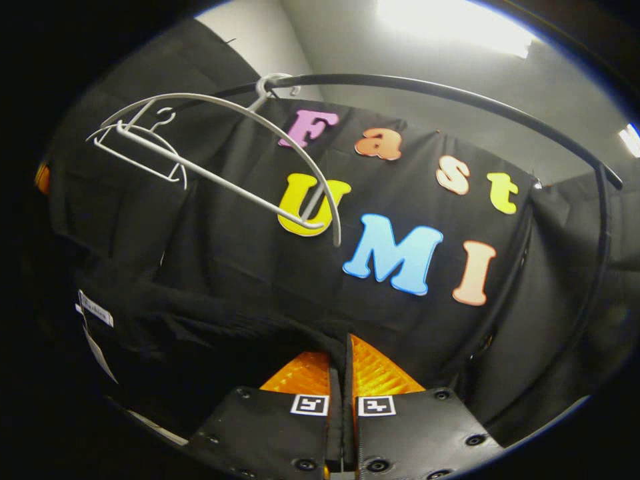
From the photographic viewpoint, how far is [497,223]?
725mm

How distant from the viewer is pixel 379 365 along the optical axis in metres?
0.092

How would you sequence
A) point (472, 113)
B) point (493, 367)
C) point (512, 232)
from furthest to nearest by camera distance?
point (472, 113), point (512, 232), point (493, 367)

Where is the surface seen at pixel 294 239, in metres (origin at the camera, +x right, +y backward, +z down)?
(-0.107, -0.886, -0.005)

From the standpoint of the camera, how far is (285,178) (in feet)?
3.283

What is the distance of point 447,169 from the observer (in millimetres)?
848

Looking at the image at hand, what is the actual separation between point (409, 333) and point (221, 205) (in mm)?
1051

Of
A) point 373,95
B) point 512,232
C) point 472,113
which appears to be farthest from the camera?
point 373,95

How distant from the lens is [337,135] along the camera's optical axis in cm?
100.5

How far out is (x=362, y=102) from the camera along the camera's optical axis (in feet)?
6.514

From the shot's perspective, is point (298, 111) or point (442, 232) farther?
point (298, 111)

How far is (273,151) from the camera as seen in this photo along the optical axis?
1.056 meters

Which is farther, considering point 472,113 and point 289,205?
point 472,113

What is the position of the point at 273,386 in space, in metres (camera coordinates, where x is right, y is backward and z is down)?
(-0.024, -0.075, 0.075)

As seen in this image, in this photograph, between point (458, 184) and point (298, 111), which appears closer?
point (458, 184)

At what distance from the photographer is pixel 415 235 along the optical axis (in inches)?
31.00

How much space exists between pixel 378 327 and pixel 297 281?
1.230 ft

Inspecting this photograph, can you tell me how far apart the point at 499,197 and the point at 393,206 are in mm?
572

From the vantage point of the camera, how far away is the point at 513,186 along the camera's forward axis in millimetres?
744

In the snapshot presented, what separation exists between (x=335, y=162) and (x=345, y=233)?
16.13 inches

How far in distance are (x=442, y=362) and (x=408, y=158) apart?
41.81 inches

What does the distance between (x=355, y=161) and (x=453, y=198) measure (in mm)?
492

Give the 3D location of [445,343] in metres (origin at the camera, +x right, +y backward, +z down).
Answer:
(0.486, -0.650, 0.470)
